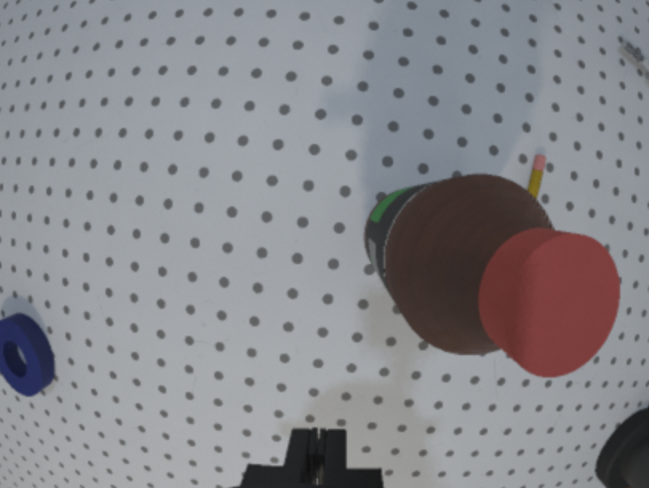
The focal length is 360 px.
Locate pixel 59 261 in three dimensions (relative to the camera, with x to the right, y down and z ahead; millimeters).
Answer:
(-195, 9, 218)

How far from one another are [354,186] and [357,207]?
12 millimetres

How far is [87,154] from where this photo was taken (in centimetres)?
20.9

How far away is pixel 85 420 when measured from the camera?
23.2cm

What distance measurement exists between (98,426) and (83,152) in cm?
21.3

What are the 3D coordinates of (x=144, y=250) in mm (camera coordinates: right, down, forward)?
(-116, 3, 215)

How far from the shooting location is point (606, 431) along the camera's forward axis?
221mm

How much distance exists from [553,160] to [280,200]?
0.178 metres

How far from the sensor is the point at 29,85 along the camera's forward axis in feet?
0.668

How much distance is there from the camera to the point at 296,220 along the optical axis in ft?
0.688

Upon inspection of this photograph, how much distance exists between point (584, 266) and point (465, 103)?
0.563 ft

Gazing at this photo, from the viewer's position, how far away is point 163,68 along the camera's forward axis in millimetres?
201

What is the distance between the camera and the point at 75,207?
21.3 cm

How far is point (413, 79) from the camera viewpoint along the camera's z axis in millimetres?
198
